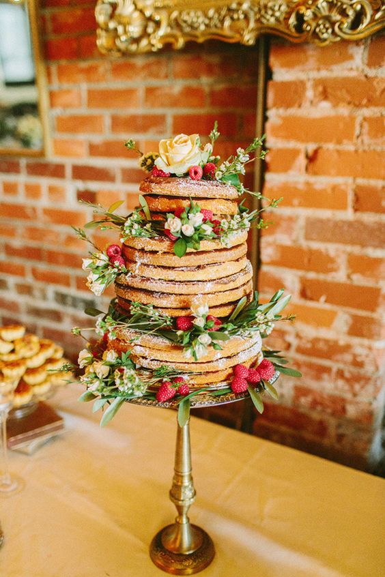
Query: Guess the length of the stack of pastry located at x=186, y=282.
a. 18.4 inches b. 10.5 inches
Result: b
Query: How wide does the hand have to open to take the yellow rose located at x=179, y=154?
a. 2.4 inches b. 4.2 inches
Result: a
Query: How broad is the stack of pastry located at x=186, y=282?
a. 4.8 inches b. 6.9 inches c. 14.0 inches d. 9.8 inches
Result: b
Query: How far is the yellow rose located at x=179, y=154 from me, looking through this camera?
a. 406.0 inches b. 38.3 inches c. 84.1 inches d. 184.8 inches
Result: b
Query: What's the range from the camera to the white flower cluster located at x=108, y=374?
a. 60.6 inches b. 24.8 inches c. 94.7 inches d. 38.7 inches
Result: d
